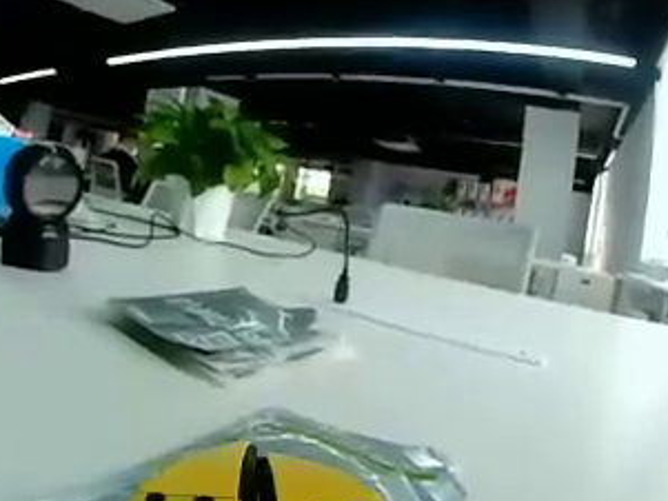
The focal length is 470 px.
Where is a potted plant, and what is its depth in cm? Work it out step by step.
Position in the image: (209, 142)
Endpoints: (159, 105), (241, 190)
Apparent size = sqrt((241 - 159)^2 + (190 - 105)^2) = 118 px
True size: about 26.2 cm
Distance = focal length * true size / apparent size = 470 * 26.2 / 118 = 104.4 cm
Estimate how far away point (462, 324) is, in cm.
55.7
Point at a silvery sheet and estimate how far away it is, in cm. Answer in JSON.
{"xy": [411, 475], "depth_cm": 19.2}
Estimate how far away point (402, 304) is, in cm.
63.4
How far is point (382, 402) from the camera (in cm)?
28.6
